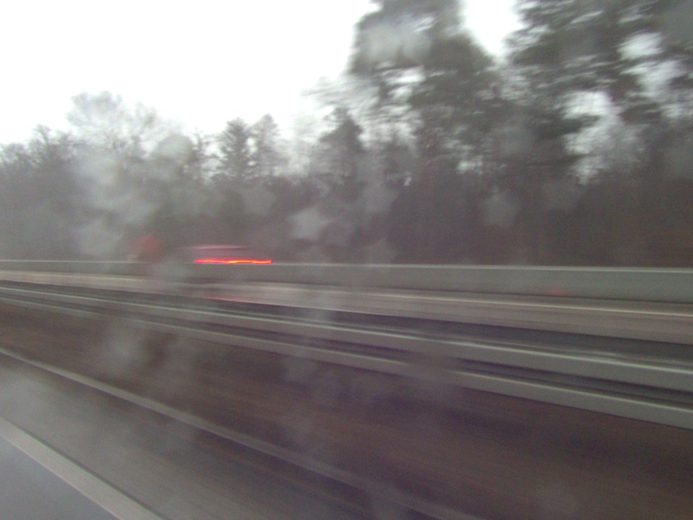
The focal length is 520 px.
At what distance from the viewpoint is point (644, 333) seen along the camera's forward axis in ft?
11.4

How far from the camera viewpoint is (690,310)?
291cm

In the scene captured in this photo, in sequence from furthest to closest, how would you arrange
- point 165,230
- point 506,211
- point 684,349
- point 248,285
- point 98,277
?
point 165,230 > point 506,211 > point 98,277 > point 248,285 > point 684,349

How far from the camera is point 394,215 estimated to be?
4245mm

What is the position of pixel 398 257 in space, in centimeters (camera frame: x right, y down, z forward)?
(42, -2, 417)

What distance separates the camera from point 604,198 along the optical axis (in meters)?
29.3

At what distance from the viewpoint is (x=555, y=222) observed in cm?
4542

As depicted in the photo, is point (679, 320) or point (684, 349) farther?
point (684, 349)

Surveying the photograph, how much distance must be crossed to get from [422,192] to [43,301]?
29133 mm

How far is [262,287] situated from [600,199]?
2886 centimetres

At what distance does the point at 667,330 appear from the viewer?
343 centimetres

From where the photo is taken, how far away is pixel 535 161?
44.7m

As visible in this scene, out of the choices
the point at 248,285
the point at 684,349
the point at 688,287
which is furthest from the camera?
the point at 248,285

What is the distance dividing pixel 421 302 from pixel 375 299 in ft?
1.50

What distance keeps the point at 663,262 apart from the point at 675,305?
247 millimetres

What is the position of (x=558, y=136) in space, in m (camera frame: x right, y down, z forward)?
(18.48, -10.47, 45.06)

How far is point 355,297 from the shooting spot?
4452 millimetres

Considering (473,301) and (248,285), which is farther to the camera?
(248,285)

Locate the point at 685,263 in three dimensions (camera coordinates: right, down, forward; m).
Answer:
(1.90, 0.02, 2.93)

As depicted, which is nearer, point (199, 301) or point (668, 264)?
point (668, 264)

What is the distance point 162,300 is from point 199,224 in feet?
136

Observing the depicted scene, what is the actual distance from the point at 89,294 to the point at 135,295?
2.45 ft

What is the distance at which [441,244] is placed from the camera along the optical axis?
381cm
